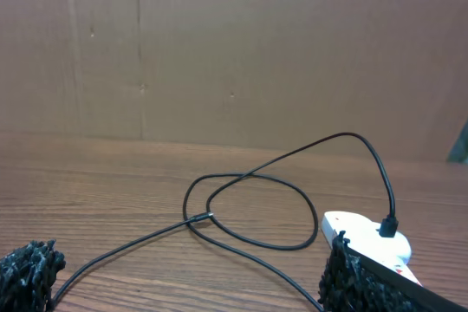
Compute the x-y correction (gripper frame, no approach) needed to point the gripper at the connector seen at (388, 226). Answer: right 199 millimetres / down 114 millimetres
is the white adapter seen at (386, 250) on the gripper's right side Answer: yep
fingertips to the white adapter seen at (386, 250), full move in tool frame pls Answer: right 194 millimetres / down 132 millimetres / forward 144 millimetres
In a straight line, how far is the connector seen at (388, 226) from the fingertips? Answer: 279 millimetres
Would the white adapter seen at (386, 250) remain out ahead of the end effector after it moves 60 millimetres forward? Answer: yep
